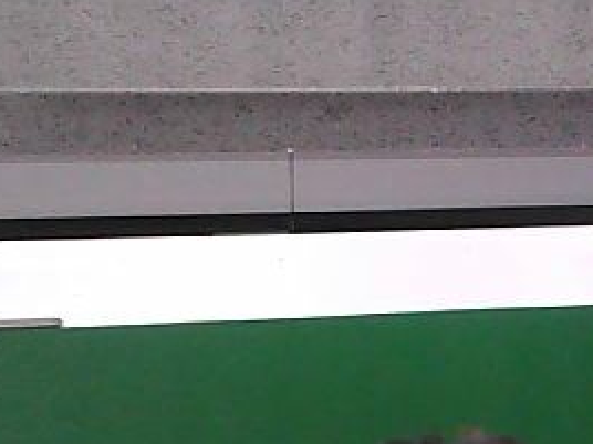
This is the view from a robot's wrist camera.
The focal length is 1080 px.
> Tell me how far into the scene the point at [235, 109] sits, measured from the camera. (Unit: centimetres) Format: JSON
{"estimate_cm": 61}
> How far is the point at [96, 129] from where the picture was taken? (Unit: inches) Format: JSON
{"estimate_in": 24}
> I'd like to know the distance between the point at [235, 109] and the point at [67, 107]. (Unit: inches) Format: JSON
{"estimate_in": 3}
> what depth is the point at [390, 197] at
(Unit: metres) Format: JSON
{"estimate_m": 0.64}
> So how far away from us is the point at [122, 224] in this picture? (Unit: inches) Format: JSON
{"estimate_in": 26}
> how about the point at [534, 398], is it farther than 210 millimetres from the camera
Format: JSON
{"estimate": true}
